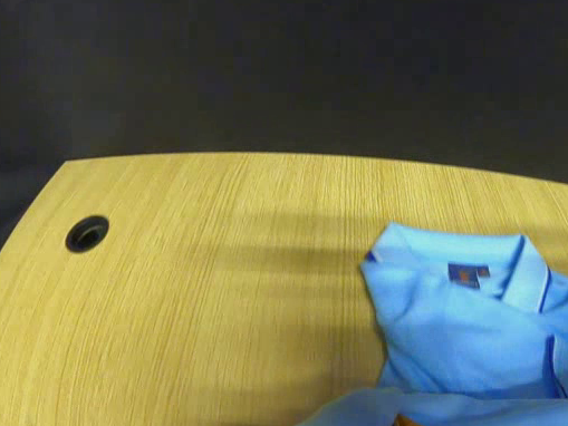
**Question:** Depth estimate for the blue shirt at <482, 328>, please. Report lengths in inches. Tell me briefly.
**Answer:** I'd estimate 9.5 in.

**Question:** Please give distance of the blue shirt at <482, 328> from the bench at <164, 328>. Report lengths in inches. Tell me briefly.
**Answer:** Straight line: 10.6 in.

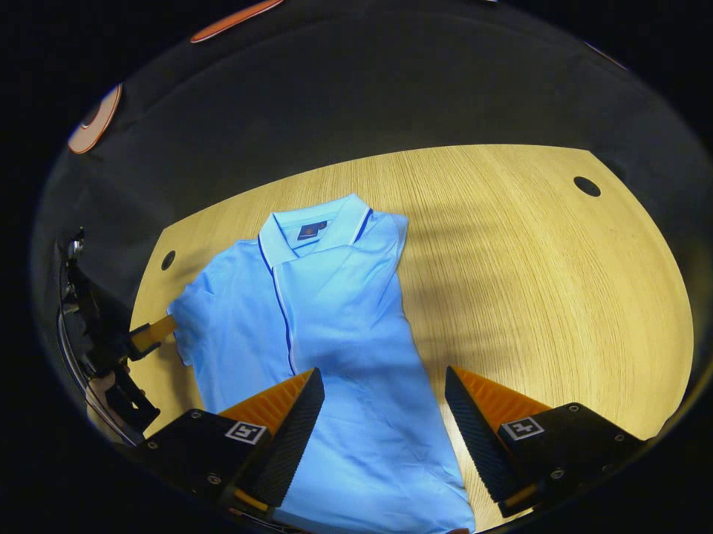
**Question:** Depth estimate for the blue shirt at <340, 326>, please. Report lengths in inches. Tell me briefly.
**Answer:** I'd estimate 8.6 in.

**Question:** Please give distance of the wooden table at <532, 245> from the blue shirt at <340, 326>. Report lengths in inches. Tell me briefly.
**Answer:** Straight line: 8.9 in.

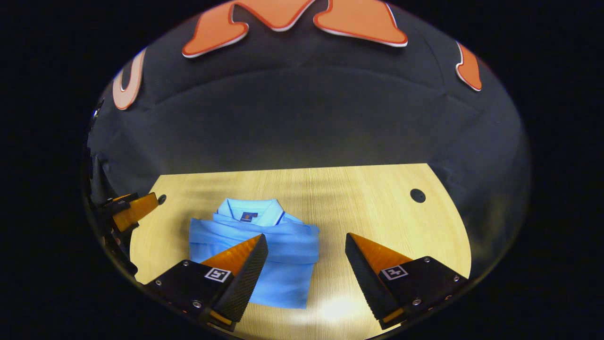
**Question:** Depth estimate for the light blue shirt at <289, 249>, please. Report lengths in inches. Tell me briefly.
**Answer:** I'd estimate 10.7 in.

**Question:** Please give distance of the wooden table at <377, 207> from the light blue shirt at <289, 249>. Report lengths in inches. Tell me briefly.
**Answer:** Straight line: 9.6 in.

